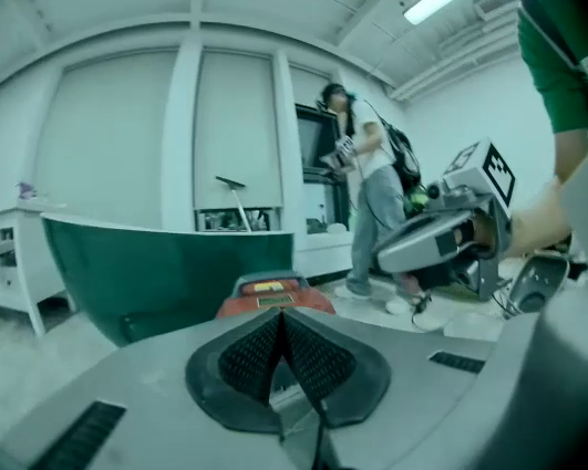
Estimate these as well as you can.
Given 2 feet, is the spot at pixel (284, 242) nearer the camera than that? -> no
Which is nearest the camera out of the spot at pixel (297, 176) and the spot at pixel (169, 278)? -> the spot at pixel (169, 278)
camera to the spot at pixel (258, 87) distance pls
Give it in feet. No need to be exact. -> 4 feet
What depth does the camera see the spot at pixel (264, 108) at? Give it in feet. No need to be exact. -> 5 feet
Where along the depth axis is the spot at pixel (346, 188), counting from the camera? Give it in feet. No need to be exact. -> 6 feet
